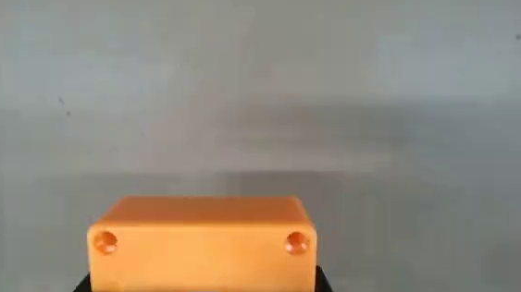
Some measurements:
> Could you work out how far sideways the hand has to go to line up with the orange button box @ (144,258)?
left: 1.9 centimetres
